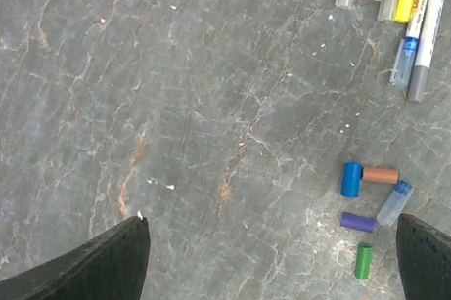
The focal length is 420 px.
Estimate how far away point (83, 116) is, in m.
0.44
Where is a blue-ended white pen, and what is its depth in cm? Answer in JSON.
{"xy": [403, 64], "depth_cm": 36.9}
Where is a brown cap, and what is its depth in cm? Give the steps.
Location: (375, 174)
Edges: (363, 173), (398, 177)
Span in pixels = √((398 − 363)² + (177 − 173)²) = 35 px
Actual span ≈ 3.1 cm
Depth = focal length × actual span ÷ span in pixels = 420 × 3.1 ÷ 35 = 37.2 cm
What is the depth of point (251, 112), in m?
0.41
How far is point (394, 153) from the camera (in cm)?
38.2
